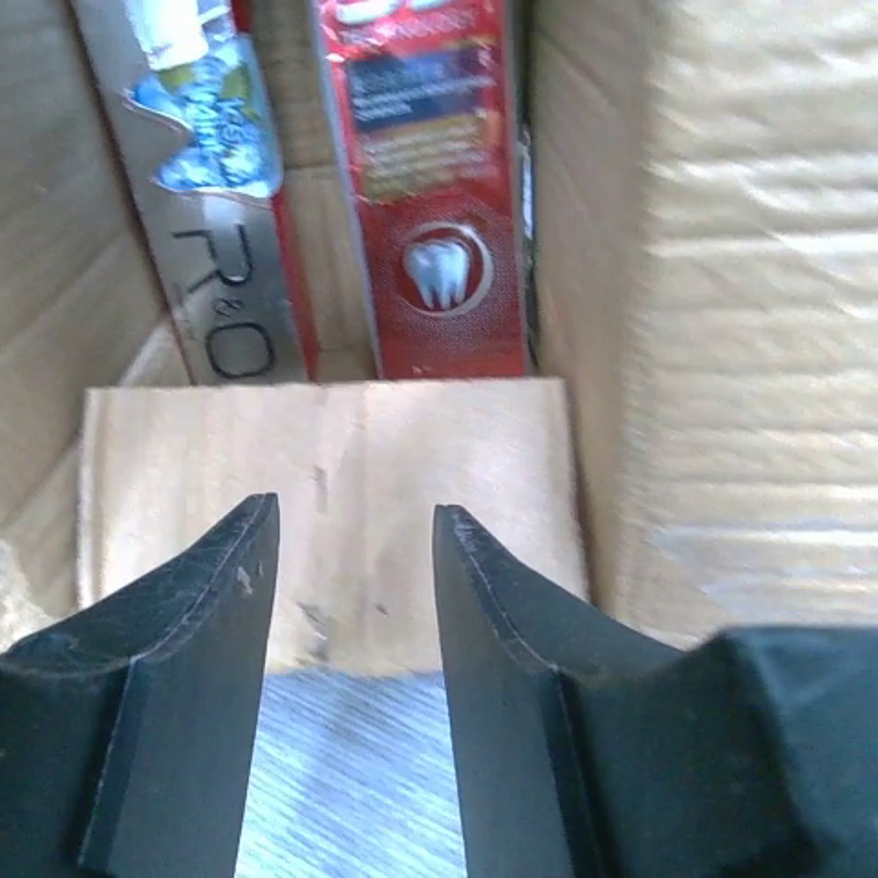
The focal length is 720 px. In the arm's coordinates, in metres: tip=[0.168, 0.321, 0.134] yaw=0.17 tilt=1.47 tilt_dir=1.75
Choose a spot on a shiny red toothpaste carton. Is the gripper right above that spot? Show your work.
Shiny red toothpaste carton: at (421, 83)
Going straight down, the gripper lands at: (406, 682)
Error right in the image ≈ 0.021 m
Error up in the image ≈ 0.134 m
Image right, in the arm's axes = (cos(yaw), sin(yaw)) = (cos(0.17), sin(0.17)) = (0.986, 0.169)
Image up, in the arm's axes = (-sin(yaw), cos(yaw)) = (-0.169, 0.986)
Move = error right × image right + error up × image up = 0.021 × (0.986, 0.169) + 0.134 × (-0.169, 0.986) = (-0.002, 0.136) m
Target = tip + move = (0.168, 0.321) + (-0.002, 0.136) = (0.166, 0.457) m
Length of the move = √((-0.002)² + 0.136²) = 0.136 m
Lined up (within 0.02 m)? 0.136 ≥ 0.02, so no
